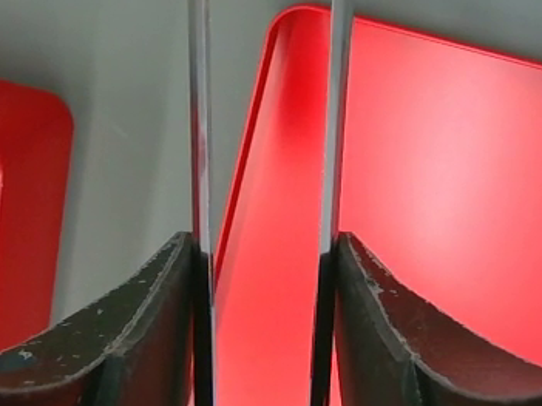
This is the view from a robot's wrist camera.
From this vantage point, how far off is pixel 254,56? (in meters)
0.210
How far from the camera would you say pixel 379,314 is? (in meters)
0.095
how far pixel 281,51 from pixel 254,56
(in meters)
0.010
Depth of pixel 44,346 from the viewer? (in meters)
0.082
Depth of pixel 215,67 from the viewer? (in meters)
0.212
